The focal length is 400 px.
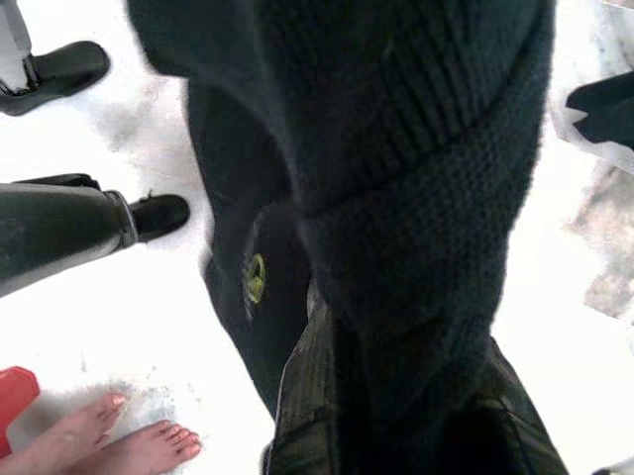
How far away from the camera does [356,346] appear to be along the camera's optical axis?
2.51 inches

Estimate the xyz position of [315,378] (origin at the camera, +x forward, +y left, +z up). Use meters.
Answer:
(0.062, 0.001, -0.023)

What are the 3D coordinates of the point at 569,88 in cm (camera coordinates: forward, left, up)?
(81.8, -51.2, 29.1)

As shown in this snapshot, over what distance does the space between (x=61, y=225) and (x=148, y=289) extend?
1.358 feet

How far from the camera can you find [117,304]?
663mm

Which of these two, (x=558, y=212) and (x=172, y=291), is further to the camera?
(x=558, y=212)

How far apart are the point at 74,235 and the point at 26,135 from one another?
445mm

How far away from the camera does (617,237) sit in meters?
0.894

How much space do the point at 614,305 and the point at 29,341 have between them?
1.189m

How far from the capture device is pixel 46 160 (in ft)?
2.040

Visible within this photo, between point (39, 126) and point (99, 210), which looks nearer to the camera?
point (99, 210)

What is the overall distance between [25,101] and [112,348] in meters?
0.412

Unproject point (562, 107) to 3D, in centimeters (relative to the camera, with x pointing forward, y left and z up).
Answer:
(81.9, -49.9, 25.2)

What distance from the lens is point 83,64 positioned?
60.5 centimetres

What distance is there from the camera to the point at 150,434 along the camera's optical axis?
652 millimetres

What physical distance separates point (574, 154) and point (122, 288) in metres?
0.926

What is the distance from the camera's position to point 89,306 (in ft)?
2.146

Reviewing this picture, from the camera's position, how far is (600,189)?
86.6cm

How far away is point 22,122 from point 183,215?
27.7cm

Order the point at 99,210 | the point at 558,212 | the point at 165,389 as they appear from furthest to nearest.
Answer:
the point at 558,212
the point at 165,389
the point at 99,210

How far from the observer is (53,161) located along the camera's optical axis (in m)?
0.624

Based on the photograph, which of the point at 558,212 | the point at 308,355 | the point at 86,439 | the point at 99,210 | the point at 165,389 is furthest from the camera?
the point at 558,212
